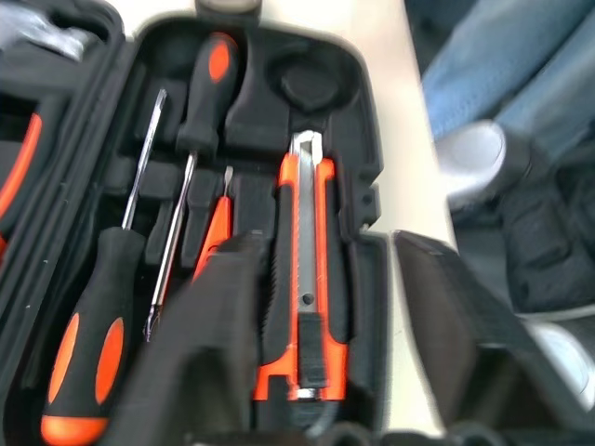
Question: which is nearer, the point at (494, 306) or the point at (167, 204)
Reply in plain English.
Answer: The point at (494, 306) is closer to the camera.

Question: How far is it from the point at (80, 286) over to the point at (355, 243), in centimetres? Reply in plain English.
Answer: Roughly 12.1 cm in a straight line.

Question: camera to the point at (327, 210) distance pls
(in centimetres) Reply in plain English.
Answer: The camera is 18.6 cm from the point at (327, 210).

Question: I need to know: is the point at (80, 286) over 8 cm from the camera? Yes or no?
Answer: Yes

Question: what's the real distance the point at (411, 223) to the point at (167, 204)
(in centimetres) Reply in plain English.
Answer: Just about 13.4 cm.

